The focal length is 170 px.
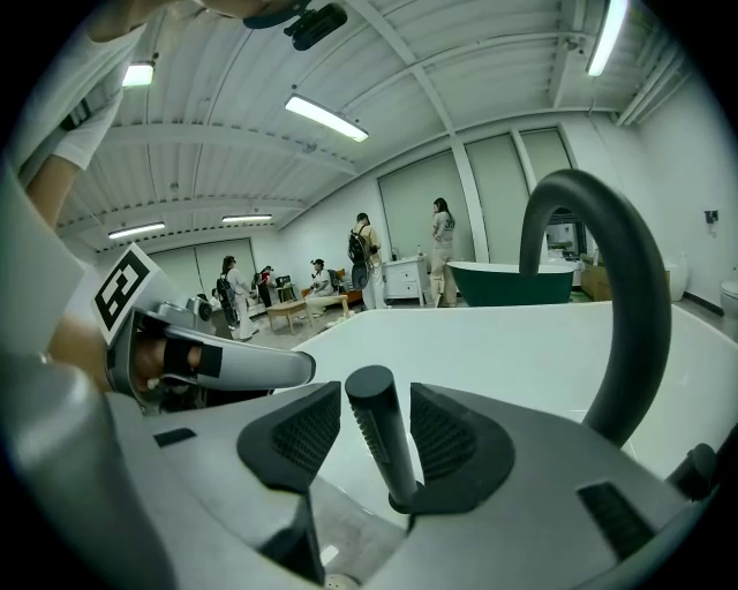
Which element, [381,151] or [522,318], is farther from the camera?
[381,151]

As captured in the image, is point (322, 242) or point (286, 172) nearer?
point (286, 172)

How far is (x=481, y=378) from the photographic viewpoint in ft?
2.18

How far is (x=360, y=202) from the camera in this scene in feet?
11.66

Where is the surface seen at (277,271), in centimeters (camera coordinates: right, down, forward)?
(-314.6, -78.3, 542.8)

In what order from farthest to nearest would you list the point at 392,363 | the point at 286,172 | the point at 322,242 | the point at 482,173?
1. the point at 322,242
2. the point at 286,172
3. the point at 482,173
4. the point at 392,363

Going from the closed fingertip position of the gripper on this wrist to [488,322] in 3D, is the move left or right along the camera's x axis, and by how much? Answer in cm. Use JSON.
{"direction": "right", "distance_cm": 49.0}

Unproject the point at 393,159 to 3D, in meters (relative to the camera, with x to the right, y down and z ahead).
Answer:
(0.447, -2.656, 2.912)

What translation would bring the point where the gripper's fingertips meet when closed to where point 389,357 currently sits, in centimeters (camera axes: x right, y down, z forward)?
(10.5, 29.0, 80.4)

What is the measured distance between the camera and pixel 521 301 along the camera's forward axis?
127.1 centimetres

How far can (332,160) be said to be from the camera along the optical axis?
2.65 m

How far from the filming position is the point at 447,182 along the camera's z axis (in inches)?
102.18

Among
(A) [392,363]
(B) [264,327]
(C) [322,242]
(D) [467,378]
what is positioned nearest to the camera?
(D) [467,378]

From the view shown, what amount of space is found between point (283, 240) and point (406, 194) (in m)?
4.41

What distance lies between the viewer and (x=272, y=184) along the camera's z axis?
3.02 m

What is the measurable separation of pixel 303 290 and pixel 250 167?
3.19m

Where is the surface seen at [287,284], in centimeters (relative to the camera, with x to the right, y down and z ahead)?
(-252.5, -32.2, 499.1)

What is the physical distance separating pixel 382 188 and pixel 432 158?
1177 mm

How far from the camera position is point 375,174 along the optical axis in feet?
10.44

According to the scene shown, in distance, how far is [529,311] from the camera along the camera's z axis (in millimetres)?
540

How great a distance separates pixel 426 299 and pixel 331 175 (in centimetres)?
326.0

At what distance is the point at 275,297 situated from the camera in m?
4.81

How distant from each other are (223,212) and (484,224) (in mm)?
5625

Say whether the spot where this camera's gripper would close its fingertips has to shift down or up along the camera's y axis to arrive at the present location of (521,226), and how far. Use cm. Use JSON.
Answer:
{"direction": "up", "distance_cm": 111.5}

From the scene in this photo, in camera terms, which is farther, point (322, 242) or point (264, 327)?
point (322, 242)

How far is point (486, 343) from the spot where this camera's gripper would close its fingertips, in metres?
0.75

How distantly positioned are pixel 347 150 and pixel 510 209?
2.91 m
